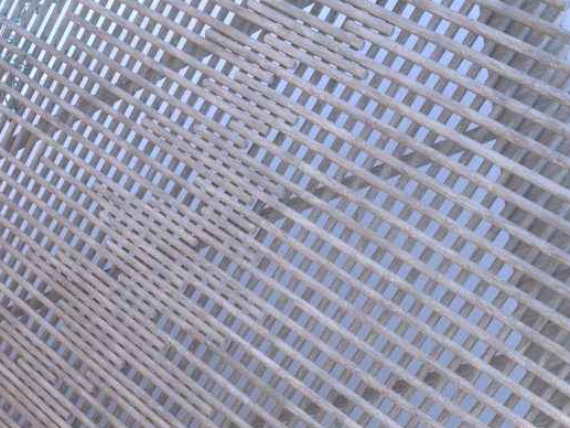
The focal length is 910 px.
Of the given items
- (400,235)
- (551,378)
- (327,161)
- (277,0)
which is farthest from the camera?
(400,235)

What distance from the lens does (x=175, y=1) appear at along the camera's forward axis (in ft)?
13.6

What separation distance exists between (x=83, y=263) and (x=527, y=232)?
5.97 feet

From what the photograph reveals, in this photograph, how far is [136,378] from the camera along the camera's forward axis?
12.1ft

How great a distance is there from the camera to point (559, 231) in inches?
124

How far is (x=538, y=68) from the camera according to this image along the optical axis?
3400 millimetres

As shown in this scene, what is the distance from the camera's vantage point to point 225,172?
12.3ft

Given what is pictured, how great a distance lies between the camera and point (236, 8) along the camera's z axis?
3.99m

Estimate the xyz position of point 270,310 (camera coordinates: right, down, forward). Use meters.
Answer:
(-0.05, 0.33, 3.44)

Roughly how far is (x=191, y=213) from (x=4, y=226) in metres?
1.09

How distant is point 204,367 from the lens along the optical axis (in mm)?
3488

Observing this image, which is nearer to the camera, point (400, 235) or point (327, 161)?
point (327, 161)

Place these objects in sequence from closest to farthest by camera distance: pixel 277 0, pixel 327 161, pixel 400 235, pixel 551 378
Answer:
pixel 551 378
pixel 327 161
pixel 277 0
pixel 400 235

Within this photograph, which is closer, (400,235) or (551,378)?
(551,378)

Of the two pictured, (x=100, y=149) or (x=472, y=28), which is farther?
(x=100, y=149)

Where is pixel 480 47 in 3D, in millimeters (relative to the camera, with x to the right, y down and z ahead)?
(859, -670, 4695)

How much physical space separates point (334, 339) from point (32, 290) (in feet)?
4.85

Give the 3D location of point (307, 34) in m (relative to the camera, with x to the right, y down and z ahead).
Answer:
(0.07, -0.60, 3.79)

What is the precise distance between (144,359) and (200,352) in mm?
1443

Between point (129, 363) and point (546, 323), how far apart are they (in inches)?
62.9

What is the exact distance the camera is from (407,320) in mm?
3178

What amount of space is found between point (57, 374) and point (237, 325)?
4.42 feet

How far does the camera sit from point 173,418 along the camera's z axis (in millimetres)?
3478
